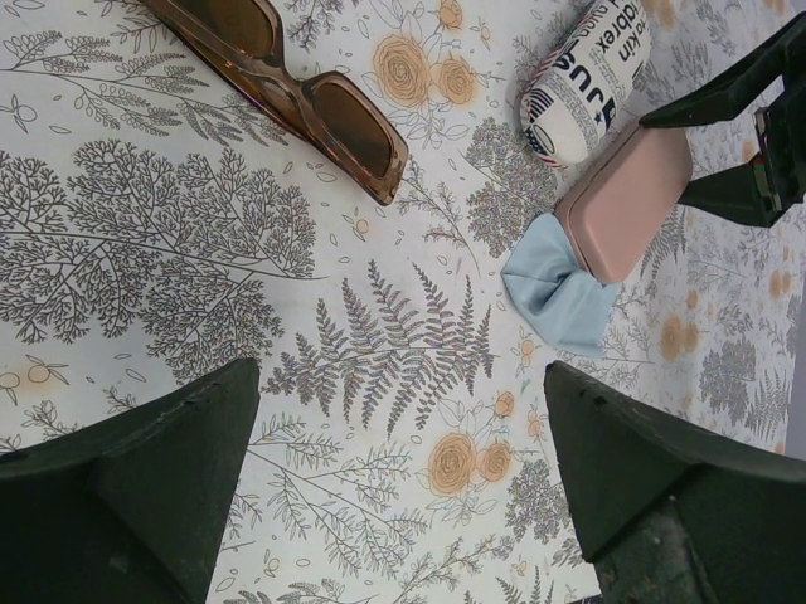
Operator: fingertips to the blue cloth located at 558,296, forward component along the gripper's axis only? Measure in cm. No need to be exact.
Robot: Around 15 centimeters forward.
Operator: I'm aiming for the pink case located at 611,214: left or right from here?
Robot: I'd say right.
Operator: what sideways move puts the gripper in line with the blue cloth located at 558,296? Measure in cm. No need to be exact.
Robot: Best guess: 11 centimeters to the right.
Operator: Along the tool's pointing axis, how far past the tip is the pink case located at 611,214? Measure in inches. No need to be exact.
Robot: About 8 inches, forward only.
